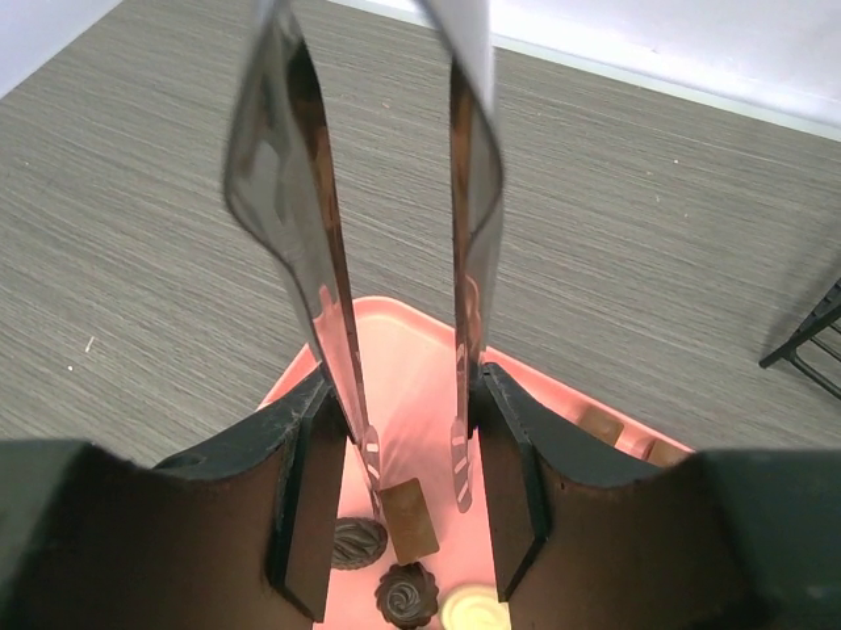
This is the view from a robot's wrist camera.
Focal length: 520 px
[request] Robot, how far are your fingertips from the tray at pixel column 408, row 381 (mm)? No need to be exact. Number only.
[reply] 147
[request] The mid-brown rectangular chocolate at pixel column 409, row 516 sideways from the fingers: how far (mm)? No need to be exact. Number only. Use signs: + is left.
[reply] +4
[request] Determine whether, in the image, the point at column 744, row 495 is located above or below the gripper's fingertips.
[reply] below
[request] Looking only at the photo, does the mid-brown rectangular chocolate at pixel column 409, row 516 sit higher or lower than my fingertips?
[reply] lower
